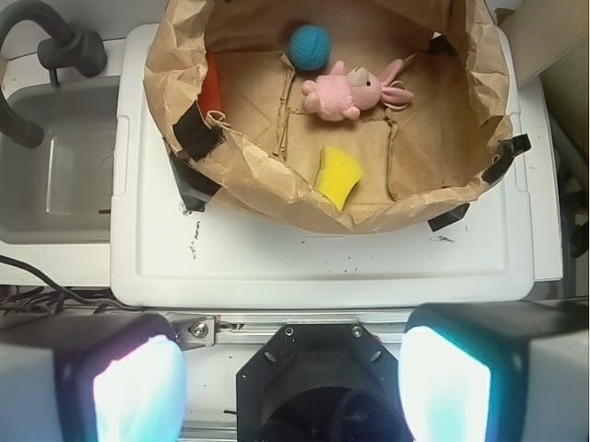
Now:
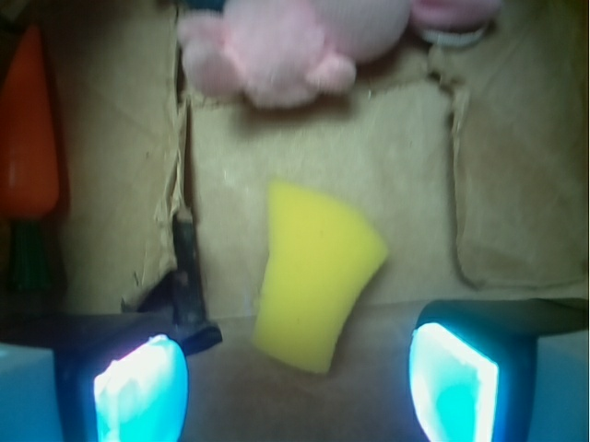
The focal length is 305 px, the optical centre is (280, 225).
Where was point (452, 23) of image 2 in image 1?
[394, 101]
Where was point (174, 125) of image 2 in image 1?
[283, 118]
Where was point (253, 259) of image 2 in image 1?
[307, 178]
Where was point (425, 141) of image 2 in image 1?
[380, 143]
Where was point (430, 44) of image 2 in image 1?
[386, 107]
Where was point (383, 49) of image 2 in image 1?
[370, 106]
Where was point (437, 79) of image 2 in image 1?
[387, 120]
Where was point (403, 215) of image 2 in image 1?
[369, 169]
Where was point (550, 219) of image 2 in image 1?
[423, 176]
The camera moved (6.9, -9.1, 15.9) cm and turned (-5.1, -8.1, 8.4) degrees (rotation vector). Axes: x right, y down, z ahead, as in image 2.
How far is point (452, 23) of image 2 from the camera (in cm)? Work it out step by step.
In image 1: (394, 101)
Lens distortion: too large to triangulate
Estimated depth ≈ 9.6 cm
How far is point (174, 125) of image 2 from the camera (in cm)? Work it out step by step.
In image 1: (283, 118)
Lens distortion: small
Corrected for the turn = (283, 118) rotated by (5.1, 8.1, -8.4) degrees = (309, 83)
Parallax in x = 309 − 174 = 135 px
Pixels from centre = 309 − 280 = 29 px
Depth = (focal length × move right − pixels from centre × move ahead) ÷ parallax = (305 × 6.9 − 29 × 15.9) ÷ 135 = (2104.5 − 461.1) ÷ 135 = 1643.4 ÷ 135 = 12.2 cm
